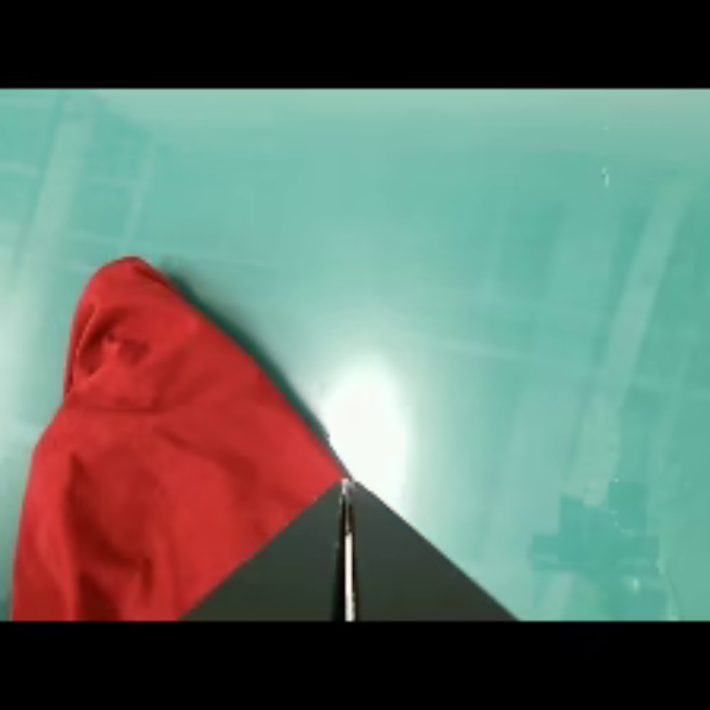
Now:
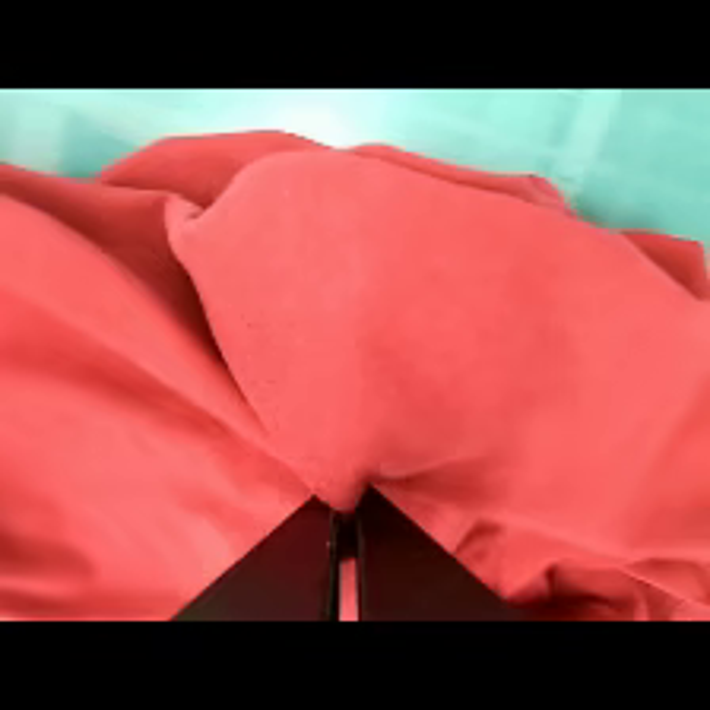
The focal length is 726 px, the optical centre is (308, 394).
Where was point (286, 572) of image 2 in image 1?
on the gripper
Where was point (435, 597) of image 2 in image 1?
on the gripper
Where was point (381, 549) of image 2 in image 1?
on the gripper
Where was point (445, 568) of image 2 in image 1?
on the gripper
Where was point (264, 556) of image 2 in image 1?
on the gripper
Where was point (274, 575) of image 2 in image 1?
on the gripper
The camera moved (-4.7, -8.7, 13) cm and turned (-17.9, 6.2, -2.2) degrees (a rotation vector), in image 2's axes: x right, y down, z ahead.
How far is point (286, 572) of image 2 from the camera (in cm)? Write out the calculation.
Match in image 1: it moves with the camera, so can't triangulate
Depth ≈ 11.9 cm
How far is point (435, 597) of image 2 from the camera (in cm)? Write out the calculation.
Match in image 1: it moves with the camera, so can't triangulate
Depth ≈ 11.1 cm
